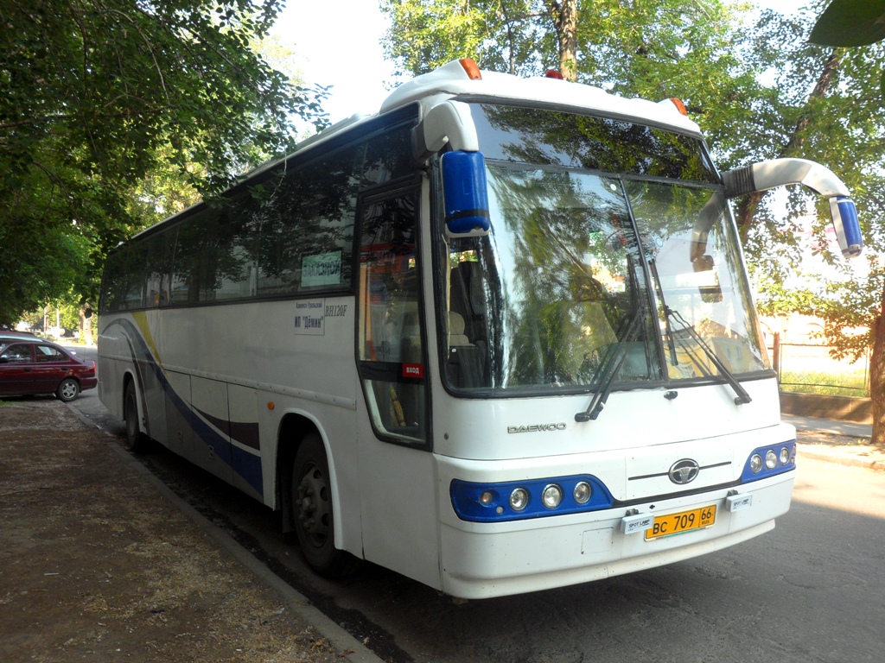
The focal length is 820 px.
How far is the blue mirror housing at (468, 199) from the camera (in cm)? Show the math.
Endpoints: (462, 150), (468, 236)
Real size ≈ 38.3 cm
Size in pixels = √((468 - 462)² + (236 - 150)²) = 86 px
Depth = focal length × real size / size in pixels = 820 × 38.3 / 86 = 365.2 cm
